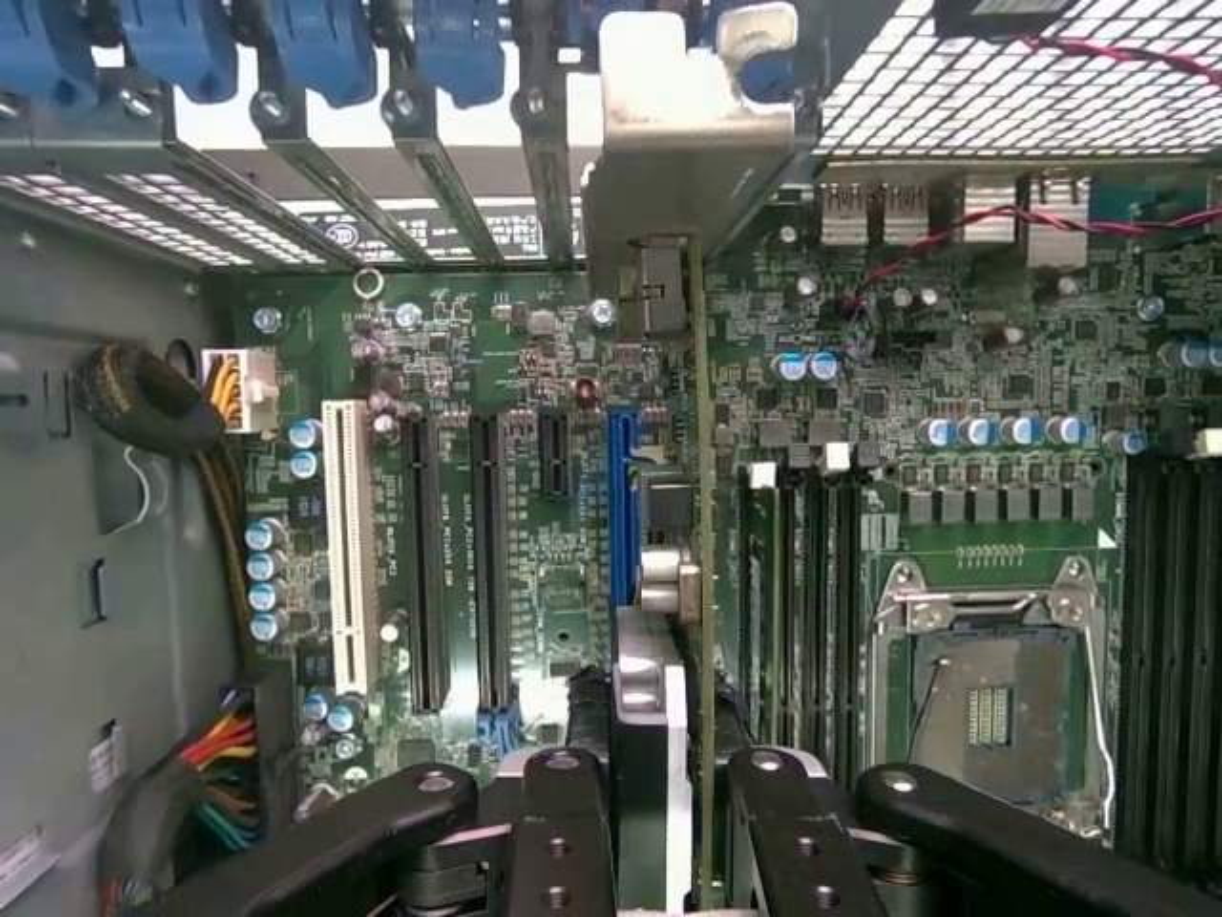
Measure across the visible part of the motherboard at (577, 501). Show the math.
Actual size ≈ 27.4 cm
Edge pixels: (248, 483), (1125, 531)
Size in the image = √((1125 − 248)² + (531 − 483)²) = 878 px
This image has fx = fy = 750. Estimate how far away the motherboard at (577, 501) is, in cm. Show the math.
Depth = focal length × actual size / size in the image = 750 × 27.4 / 878 = 23.4 cm
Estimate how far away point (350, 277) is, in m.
0.224
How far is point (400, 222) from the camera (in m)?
0.173
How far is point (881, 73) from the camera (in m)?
0.142
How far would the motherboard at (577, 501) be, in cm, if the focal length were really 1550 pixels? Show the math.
Depth = focal length × actual size / size in the image = 1550 × 27.4 / 878 = 48.4 cm
